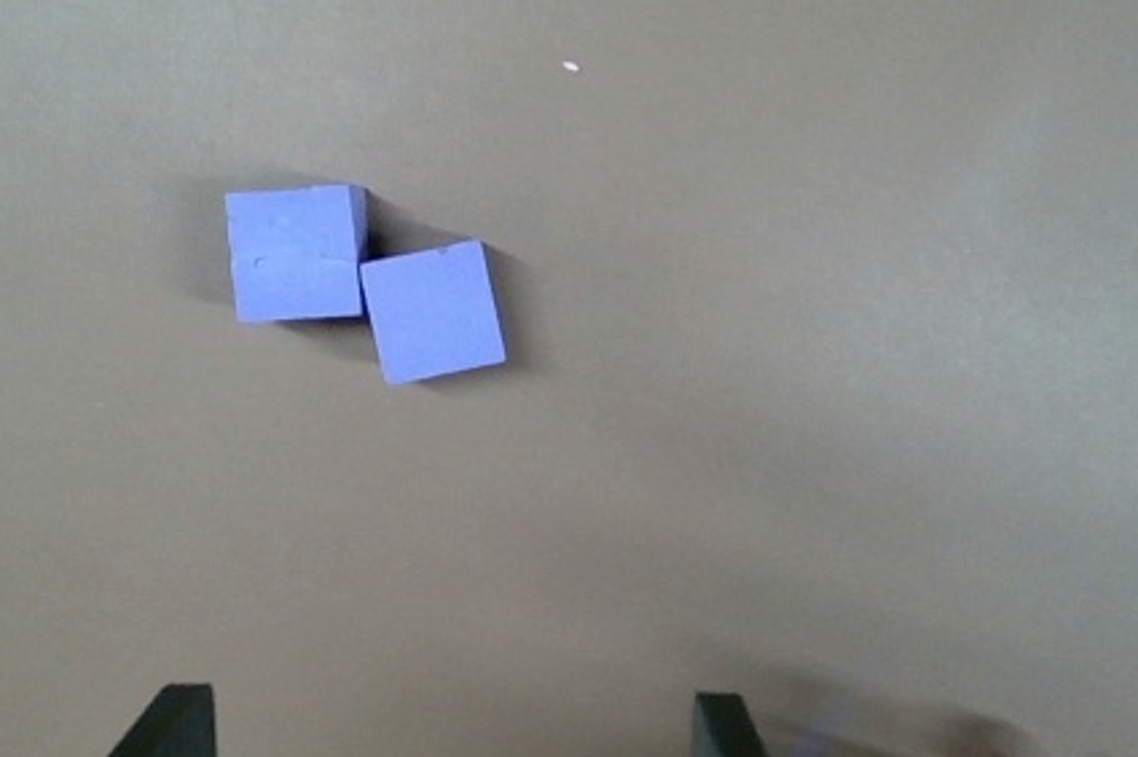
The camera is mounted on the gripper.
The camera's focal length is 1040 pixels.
The breadth of the light blue block at pixel (299, 240) is about 2.4 inches.
The depth at the light blue block at pixel (299, 240) is 19.2 inches.
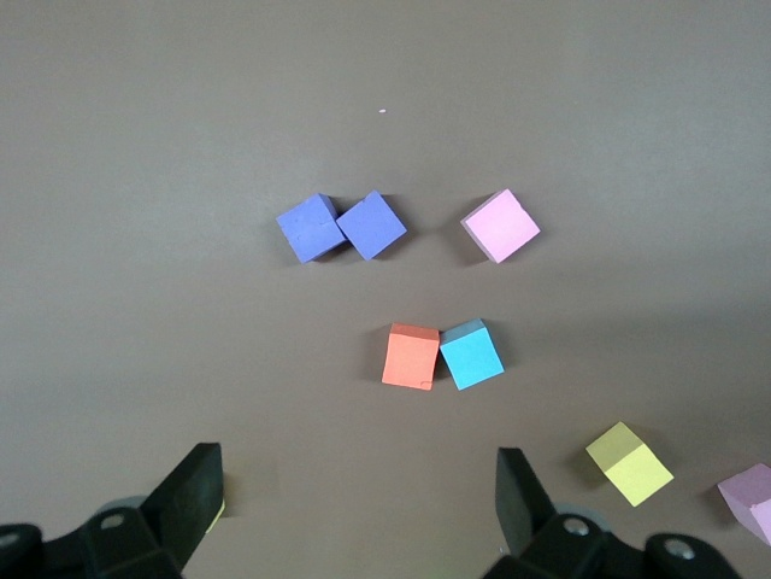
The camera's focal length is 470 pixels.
The breadth of the yellow cube is about 2.3 inches.
The depth at the pink block at pixel (499, 223) is 20.9 inches.
